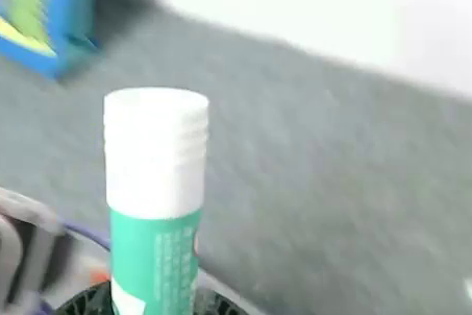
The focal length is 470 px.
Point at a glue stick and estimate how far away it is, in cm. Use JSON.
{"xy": [155, 126], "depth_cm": 9.5}
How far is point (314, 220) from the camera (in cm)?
40.7
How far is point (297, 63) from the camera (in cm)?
51.0
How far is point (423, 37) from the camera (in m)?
0.422
